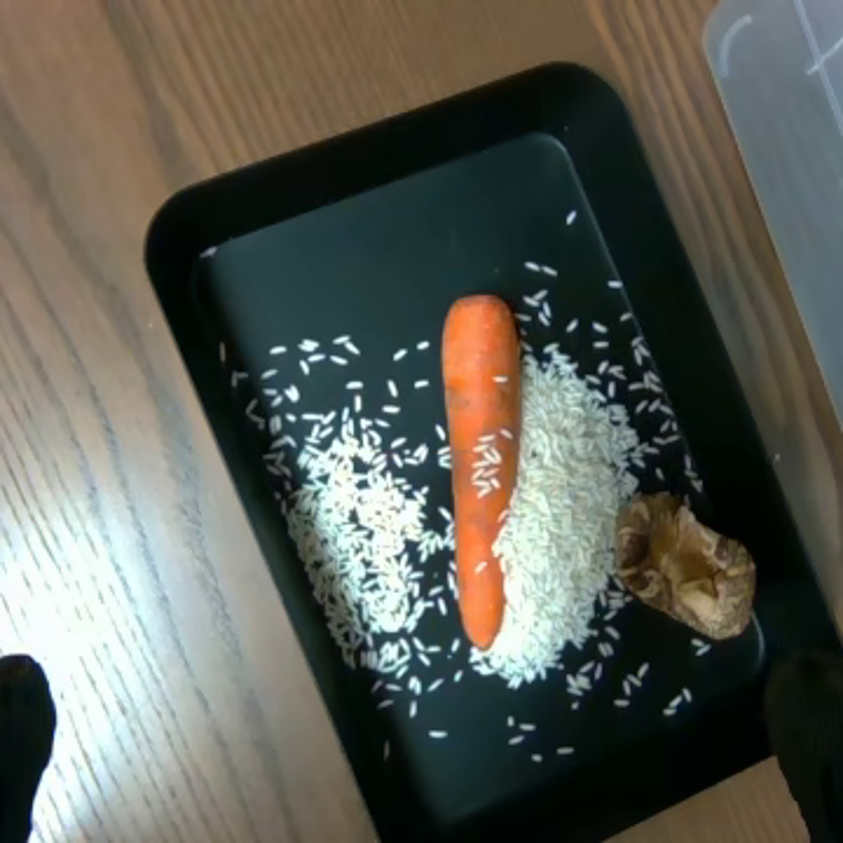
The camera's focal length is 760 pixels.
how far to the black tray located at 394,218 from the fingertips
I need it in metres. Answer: 0.247 m
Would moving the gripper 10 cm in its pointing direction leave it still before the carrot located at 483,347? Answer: yep
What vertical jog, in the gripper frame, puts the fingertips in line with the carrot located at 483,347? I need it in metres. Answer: 0.030 m down
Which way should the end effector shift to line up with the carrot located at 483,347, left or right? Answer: right
